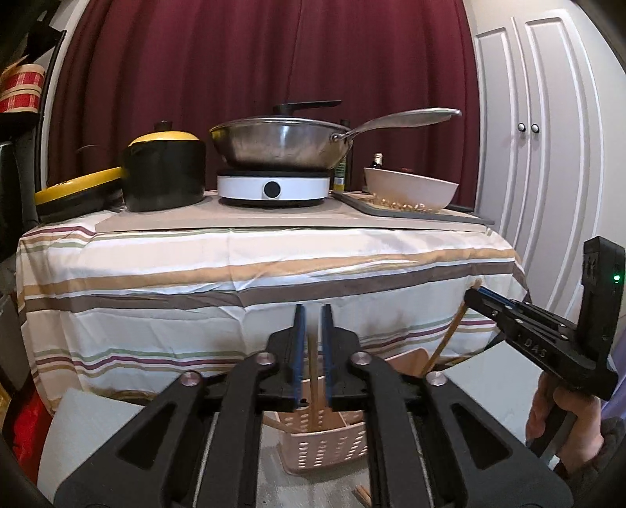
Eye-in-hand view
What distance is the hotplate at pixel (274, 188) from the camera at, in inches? 16.3
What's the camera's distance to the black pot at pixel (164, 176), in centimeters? 41.6
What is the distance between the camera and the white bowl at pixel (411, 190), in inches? 17.6
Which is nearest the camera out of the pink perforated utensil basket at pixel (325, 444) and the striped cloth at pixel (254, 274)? pink perforated utensil basket
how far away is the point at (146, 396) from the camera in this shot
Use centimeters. 37.1
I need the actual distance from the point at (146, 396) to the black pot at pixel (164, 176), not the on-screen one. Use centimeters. 48.9
